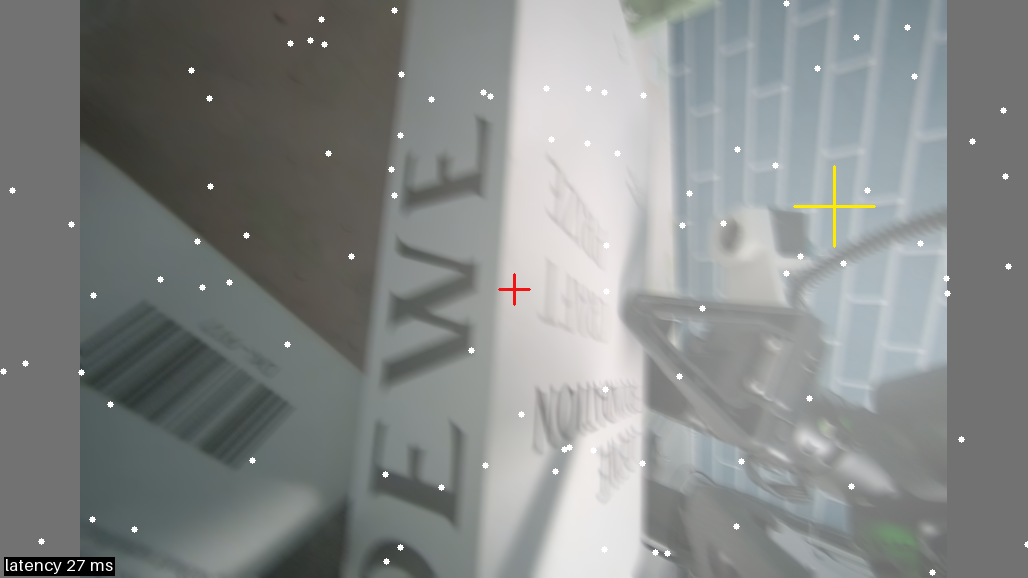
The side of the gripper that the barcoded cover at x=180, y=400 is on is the left.
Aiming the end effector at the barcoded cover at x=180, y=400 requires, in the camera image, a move up.
